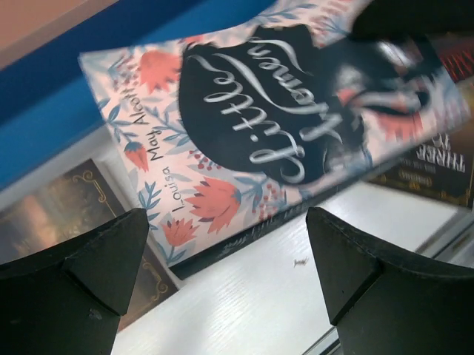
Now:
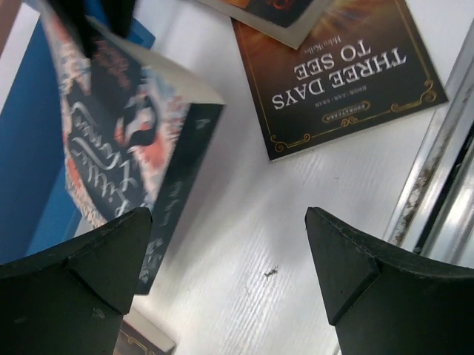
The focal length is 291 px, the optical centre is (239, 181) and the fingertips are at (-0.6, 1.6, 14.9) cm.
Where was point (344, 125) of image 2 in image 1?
[410, 185]
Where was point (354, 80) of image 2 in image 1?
[431, 162]
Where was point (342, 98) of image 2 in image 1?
[418, 168]
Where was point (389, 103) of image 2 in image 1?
[441, 188]
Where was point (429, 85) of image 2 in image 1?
[467, 192]
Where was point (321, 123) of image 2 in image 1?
[397, 174]
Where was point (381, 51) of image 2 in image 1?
[454, 151]
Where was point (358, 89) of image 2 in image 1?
[430, 167]
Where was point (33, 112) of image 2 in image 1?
out of view
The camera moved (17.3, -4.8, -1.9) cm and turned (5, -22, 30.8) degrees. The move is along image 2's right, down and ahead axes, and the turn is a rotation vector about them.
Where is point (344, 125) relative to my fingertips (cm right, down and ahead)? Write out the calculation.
Match in image 1: (410, 185)
Lens distortion: small
With the camera's turn undone = (410, 185) rotated by (-5, 22, -30.8) degrees = (579, 57)
Shift in x = 579 - 344 = 235 px
Pixels from centre = 579 - 239 = 340 px
Depth = (focal length × move right - pixels from centre × move ahead) / shift = (291 × 17.3 - 340 × (-1.9)) / 235 = (5034.3 - (-646)) / 235 = 5680.3 / 235 = 24.2 cm
Right of the camera = (x - centre x) × depth / focal length = (344 - 239) × 24.2 / 291 = 8.7 cm
Down from the camera = (y - centre y) × depth / focal length = (125 - 181) × 24.2 / 291 = -4.7 cm
Offset = (right, down, depth) - fingertips = (8.7, -4.7, 24.2) - (-0.6, 1.6, 14.9) = (9.3, -6.3, 9.3) cm
Would the fingertips close on that exact spot? no
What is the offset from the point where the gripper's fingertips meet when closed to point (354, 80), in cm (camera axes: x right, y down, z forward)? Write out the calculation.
Match in image 1: (431, 162)
Lens distortion: small
With the camera's turn undone = (431, 162) rotated by (-5, 22, -30.8) degrees = (591, 13)
Shift in x = 591 - 354 = 237 px
Pixels from centre = 591 - 239 = 352 px
Depth = (focal length × move right - pixels from centre × move ahead) / shift = (291 × 17.3 - 352 × (-1.9)) / 237 = (5034.3 - (-668.8)) / 237 = 5703.1 / 237 = 24.1 cm
Right of the camera ≈ 9.6 cm
Down from the camera ≈ -8.5 cm
Offset = (right, down, depth) - fingertips = (9.6, -8.5, 24.1) - (-0.6, 1.6, 14.9) = (10.2, -10.1, 9.2) cm
Would the fingertips close on that exact spot? no
